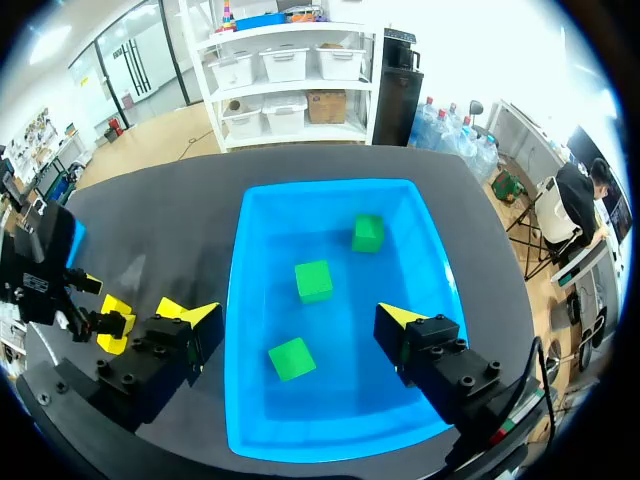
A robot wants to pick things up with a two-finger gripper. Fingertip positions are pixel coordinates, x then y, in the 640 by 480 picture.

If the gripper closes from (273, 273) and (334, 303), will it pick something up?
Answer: No

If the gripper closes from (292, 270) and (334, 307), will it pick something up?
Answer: Yes

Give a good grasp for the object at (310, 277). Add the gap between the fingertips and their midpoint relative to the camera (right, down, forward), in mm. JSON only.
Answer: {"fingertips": [[288, 292], [339, 282]], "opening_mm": 52, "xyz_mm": [7, 53, 204]}

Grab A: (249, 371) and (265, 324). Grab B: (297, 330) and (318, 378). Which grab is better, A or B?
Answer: B

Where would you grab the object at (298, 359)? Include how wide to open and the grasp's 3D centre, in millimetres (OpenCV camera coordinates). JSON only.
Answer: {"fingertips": [[290, 386], [300, 333]], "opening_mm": 53, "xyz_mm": [-11, 114, 165]}

